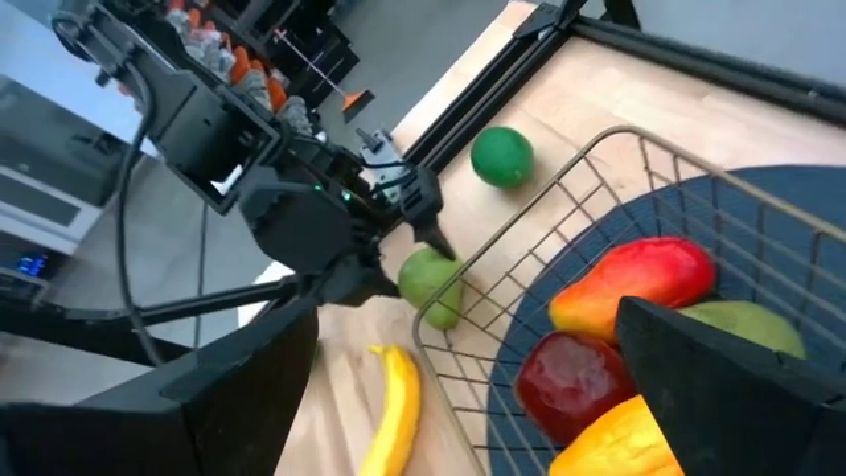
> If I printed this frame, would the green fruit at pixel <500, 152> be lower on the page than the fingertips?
No.
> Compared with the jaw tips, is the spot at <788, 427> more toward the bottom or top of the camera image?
The spot at <788, 427> is nearer the bottom of the camera image than the jaw tips.
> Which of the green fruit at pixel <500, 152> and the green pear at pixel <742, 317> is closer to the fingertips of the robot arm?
The answer is the green pear.
